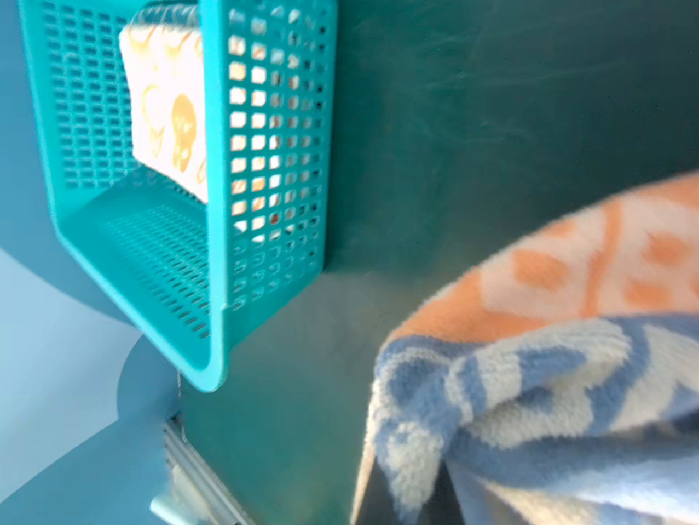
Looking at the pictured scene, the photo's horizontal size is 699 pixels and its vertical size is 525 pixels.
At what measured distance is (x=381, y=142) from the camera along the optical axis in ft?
0.772

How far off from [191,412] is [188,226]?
0.296 metres

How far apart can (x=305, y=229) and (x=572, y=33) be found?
185 mm

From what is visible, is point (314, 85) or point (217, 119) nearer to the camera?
point (217, 119)

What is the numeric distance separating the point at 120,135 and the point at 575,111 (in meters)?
0.454

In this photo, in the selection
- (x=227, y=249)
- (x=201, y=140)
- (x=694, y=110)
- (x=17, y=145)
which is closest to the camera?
(x=694, y=110)

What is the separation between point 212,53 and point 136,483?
70.9 centimetres

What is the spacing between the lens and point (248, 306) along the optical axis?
0.227 metres

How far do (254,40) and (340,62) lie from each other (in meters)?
0.085

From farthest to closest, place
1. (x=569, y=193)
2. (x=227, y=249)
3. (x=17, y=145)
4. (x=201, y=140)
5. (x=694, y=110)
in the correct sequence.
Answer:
(x=17, y=145), (x=201, y=140), (x=227, y=249), (x=569, y=193), (x=694, y=110)

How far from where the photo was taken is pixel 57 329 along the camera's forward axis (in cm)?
51.4

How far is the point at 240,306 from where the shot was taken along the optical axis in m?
0.221

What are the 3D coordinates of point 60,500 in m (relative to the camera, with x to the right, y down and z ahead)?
(-0.398, 0.310, 0.585)

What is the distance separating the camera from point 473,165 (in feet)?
0.635

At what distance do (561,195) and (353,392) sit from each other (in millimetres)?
213

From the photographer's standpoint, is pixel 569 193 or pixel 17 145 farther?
pixel 17 145

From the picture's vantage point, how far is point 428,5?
0.195m

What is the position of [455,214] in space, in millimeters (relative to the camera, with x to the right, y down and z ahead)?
(63, -26, 207)

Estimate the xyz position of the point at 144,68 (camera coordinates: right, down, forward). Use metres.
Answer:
(-0.187, -0.169, 0.363)

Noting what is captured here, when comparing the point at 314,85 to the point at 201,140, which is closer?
the point at 314,85

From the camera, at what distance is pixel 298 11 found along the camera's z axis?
200mm

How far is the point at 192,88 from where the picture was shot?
0.317m

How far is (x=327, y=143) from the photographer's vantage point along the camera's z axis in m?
0.259
